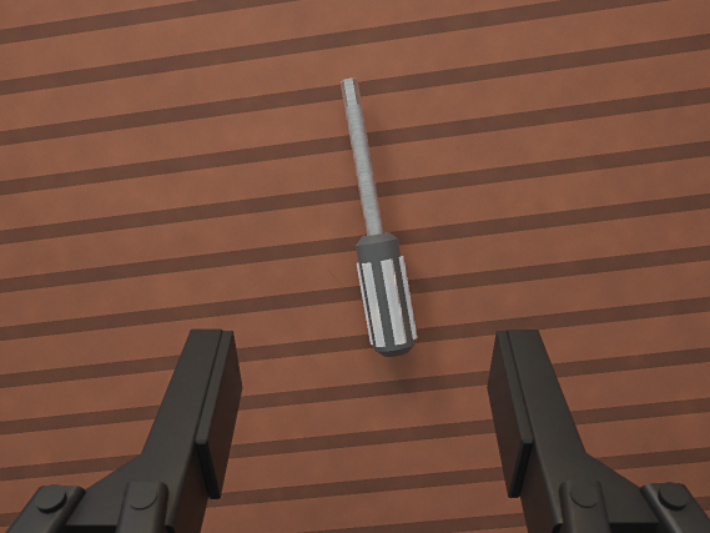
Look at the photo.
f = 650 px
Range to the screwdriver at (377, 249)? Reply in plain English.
Approximately 9.6 in.

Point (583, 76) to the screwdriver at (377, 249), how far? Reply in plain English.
Straight line: 4.1 in.

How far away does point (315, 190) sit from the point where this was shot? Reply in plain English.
Around 10.3 in.

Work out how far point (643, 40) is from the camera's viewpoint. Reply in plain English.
Roughly 9.7 in from the viewpoint.

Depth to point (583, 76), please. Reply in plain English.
Looks like 9.8 in.

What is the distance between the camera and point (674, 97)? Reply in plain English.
Around 9.7 in.

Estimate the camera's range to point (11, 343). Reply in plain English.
It's roughly 11.1 in from the lens.

